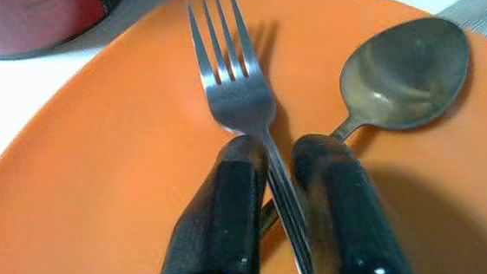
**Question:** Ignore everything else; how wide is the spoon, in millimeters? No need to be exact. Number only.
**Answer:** 48

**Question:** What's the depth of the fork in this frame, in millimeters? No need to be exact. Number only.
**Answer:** 145

